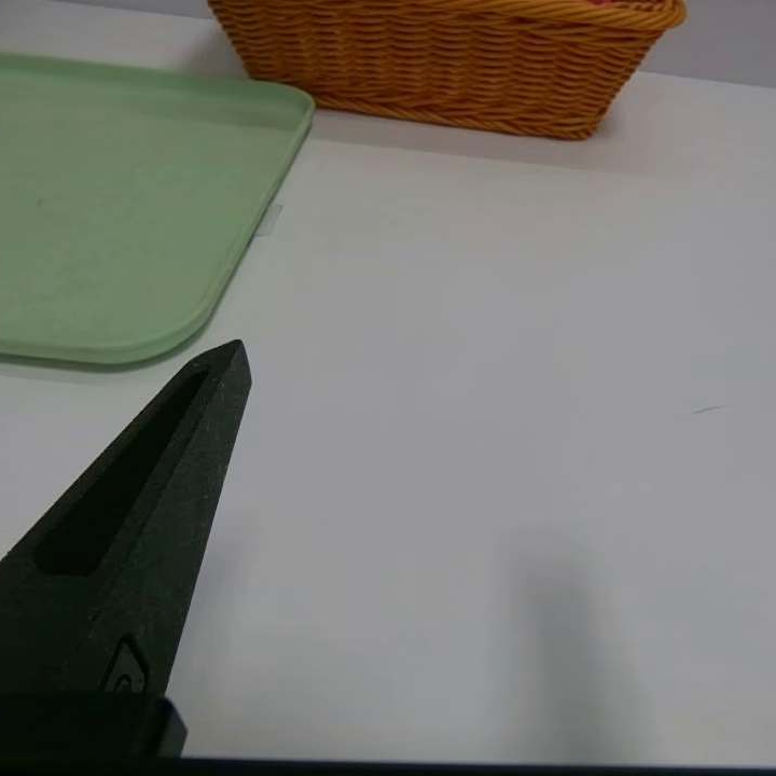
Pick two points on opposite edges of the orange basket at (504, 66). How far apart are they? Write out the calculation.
True size ≈ 23.5 cm
Opposite edges: (247, 69), (634, 69)
Apparent size = 634 − 247 = 387 px
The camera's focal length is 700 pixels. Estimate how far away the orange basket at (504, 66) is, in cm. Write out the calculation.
Distance from the camera = focal length × true size / apparent size = 700 × 23.5 / 387 = 42.5 cm
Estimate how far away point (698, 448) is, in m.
0.257
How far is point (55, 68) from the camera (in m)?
0.434
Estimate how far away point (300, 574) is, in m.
0.204
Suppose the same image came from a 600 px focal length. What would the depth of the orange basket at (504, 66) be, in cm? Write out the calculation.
Distance from the camera = focal length × true size / apparent size = 600 × 23.5 / 387 = 36.4 cm
